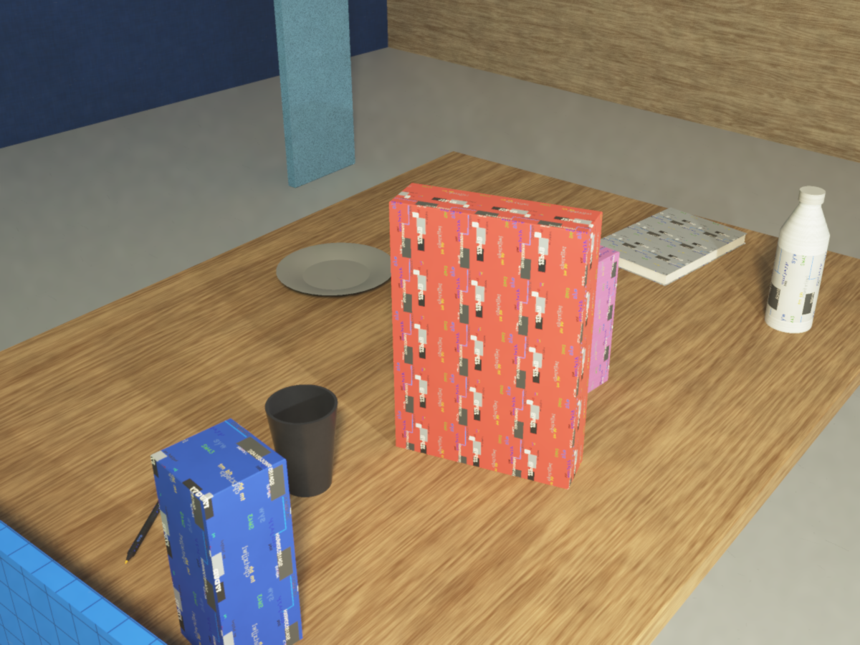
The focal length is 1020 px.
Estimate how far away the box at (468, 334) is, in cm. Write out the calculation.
Physical size ≈ 20.0 cm
Edge pixels: (392, 328), (591, 344)
Size in the image = √((591 − 392)² + (344 − 328)²) = 200 px
Depth = focal length × physical size / size in the image = 1020 × 20.0 / 200 = 102.0 cm
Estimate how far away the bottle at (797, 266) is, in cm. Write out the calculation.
Physical size ≈ 19.1 cm
Edge pixels: (785, 332), (813, 186)
Size in the image = √((813 − 785)² + (332 − 186)²) = 149 px
Depth = focal length × physical size / size in the image = 1020 × 19.1 / 149 = 130.8 cm
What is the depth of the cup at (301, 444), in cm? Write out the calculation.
Physical size ≈ 11.4 cm
Edge pixels: (301, 384), (301, 497)
Size in the image = 497 − 384 = 113 px
Depth = focal length × physical size / size in the image = 1020 × 11.4 / 113 = 102.9 cm
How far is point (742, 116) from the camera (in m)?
4.048
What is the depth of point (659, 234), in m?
1.553
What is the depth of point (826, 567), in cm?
192.1
